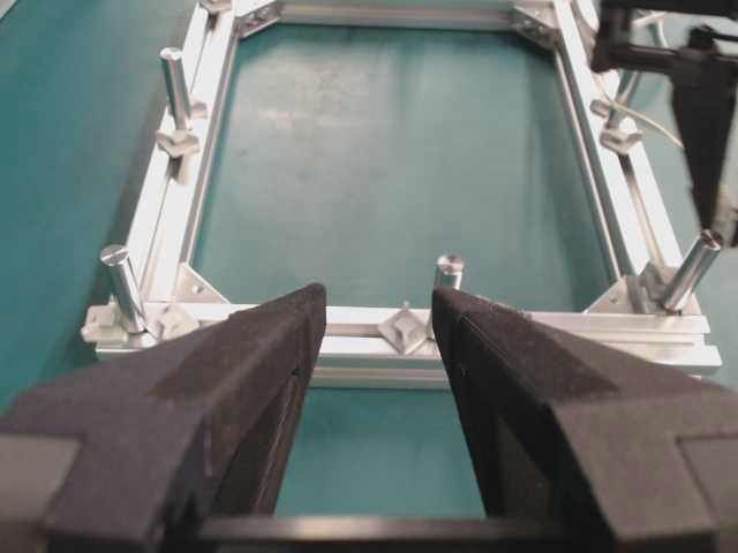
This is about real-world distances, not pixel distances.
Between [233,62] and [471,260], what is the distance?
0.248 m

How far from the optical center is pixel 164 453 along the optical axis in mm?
70

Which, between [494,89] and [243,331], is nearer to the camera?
[243,331]

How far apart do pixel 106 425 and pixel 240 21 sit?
1.732ft

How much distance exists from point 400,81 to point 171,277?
0.247 metres

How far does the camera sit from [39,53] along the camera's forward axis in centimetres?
54.7

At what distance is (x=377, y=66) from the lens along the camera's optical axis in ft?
1.815

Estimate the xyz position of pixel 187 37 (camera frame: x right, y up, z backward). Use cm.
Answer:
(-12.1, 16.8, -52.5)

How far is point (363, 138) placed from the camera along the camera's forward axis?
19.63 inches

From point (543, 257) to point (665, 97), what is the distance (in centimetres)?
20.0

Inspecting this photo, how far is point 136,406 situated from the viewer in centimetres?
7.7

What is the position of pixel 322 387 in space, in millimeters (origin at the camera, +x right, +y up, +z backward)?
(-17, -59, -372)

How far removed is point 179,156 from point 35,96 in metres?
0.151

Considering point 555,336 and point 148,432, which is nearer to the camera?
point 148,432

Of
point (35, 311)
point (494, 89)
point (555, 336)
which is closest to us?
point (555, 336)

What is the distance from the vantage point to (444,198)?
46.4 cm

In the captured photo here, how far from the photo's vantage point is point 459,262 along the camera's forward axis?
0.323 meters

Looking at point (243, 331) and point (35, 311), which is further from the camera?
point (35, 311)

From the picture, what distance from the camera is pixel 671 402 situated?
2.98 inches

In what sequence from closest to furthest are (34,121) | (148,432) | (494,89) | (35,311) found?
1. (148,432)
2. (35,311)
3. (34,121)
4. (494,89)

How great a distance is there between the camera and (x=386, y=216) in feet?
1.483

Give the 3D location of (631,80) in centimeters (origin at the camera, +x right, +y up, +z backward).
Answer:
(16.5, 11.6, -44.0)

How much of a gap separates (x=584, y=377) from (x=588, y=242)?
37.7 cm
